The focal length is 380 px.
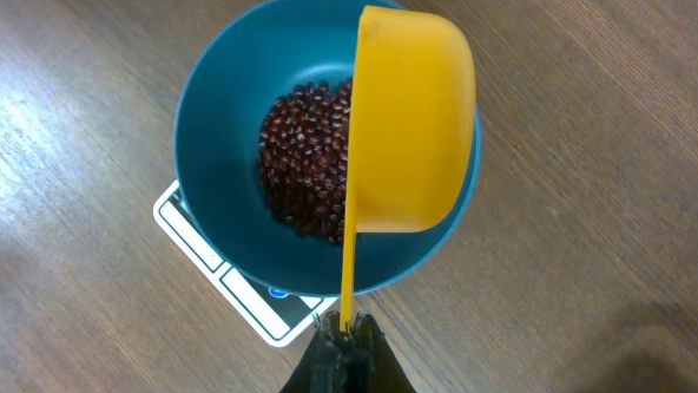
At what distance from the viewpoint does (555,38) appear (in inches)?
11.72

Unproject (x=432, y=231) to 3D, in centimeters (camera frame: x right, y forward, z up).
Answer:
(4.8, 21.8, -2.0)

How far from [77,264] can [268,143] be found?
0.210 metres

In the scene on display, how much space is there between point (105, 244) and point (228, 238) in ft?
0.561

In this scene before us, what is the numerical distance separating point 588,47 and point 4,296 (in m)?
0.533

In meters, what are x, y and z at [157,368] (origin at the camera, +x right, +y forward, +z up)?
(-0.162, 0.325, -0.145)

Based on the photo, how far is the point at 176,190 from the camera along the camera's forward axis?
11.96 inches

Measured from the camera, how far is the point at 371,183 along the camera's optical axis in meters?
0.095

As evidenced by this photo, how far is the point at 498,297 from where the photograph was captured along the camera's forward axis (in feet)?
0.988

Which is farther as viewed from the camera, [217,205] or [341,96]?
[341,96]

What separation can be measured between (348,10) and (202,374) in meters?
0.302

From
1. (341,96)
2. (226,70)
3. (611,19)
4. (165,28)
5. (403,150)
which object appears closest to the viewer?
(403,150)

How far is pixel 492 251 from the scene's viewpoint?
0.989 ft

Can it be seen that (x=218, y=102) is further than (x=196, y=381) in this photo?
No

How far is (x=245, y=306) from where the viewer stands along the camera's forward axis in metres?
0.301

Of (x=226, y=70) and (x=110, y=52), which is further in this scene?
(x=110, y=52)

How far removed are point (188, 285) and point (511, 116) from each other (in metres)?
0.298

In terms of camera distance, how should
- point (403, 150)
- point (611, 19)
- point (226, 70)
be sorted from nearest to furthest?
point (403, 150) < point (226, 70) < point (611, 19)

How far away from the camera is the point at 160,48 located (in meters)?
0.323

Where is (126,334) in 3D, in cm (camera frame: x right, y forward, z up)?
(-18.9, 32.7, -11.7)

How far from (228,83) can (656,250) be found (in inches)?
13.29

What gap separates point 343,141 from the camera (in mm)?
266

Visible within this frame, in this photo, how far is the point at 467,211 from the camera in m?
0.303
